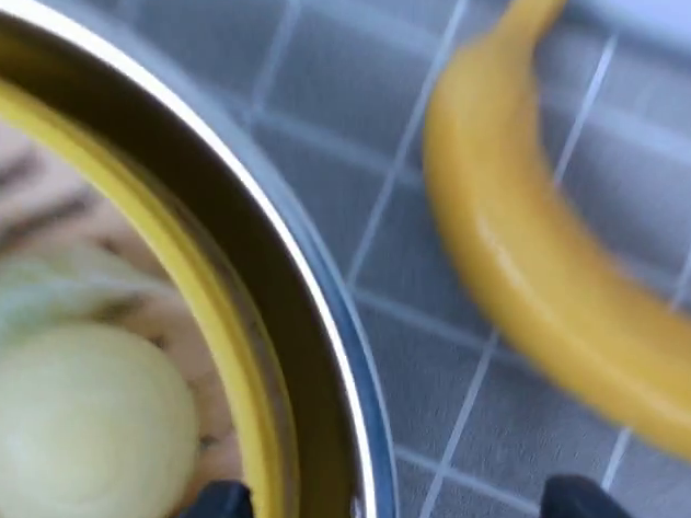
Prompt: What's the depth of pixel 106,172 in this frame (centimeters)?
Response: 19.1cm

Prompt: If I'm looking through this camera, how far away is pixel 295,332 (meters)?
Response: 0.209m

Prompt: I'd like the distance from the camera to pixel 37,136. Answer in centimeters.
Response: 19.1cm

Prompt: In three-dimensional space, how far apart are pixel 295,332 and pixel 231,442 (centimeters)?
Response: 2.7cm

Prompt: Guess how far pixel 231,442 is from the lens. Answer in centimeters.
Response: 20.0cm

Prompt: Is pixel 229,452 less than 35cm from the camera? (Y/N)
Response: Y

